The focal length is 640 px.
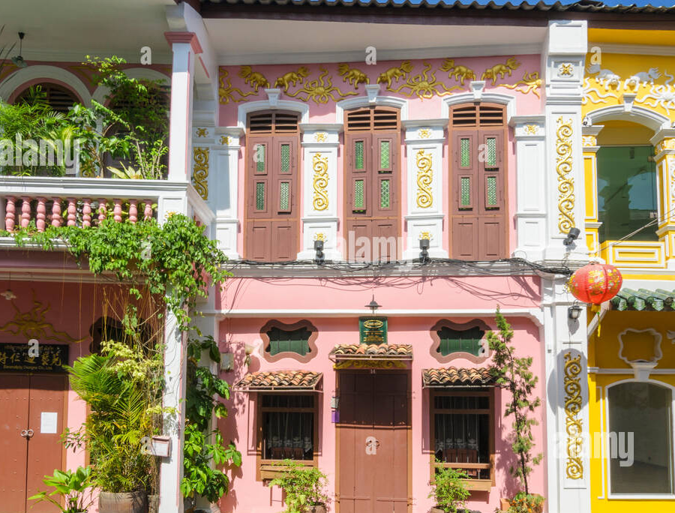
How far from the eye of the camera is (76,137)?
10.2m

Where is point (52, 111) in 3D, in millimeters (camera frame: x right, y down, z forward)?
(-4795, -2439, 11179)

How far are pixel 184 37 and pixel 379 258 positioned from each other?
4675 millimetres

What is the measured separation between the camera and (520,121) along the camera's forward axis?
10880 mm

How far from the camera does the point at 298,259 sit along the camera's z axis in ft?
36.3

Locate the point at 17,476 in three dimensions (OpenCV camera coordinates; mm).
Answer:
(-5245, 3625, 10613)

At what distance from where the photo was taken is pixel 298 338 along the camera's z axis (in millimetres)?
10904

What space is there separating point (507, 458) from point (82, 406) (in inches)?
280

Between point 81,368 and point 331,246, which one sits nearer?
point 81,368

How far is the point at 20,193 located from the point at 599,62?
9642 mm

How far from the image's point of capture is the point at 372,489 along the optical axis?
33.9 ft

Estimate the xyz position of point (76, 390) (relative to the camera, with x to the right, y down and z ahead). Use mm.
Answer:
(-3822, 1976, 9508)

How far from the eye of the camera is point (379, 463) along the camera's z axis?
34.0ft

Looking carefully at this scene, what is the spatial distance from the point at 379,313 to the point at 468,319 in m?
1.49

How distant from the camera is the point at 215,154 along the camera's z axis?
11521 millimetres

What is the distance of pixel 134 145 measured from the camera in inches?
412

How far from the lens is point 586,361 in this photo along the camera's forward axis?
10.0m

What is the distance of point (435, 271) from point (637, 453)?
4.55 metres

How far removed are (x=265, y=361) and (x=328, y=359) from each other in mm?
1074

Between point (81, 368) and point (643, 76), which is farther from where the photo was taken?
point (643, 76)

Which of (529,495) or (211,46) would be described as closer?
(529,495)
